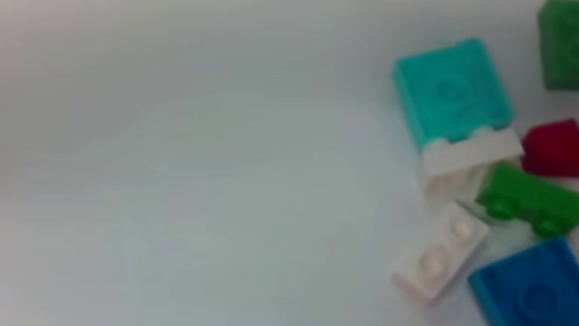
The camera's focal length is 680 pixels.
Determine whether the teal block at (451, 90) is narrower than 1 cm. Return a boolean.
False
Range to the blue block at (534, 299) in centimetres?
21.8
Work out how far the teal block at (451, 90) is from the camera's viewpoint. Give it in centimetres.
23.9
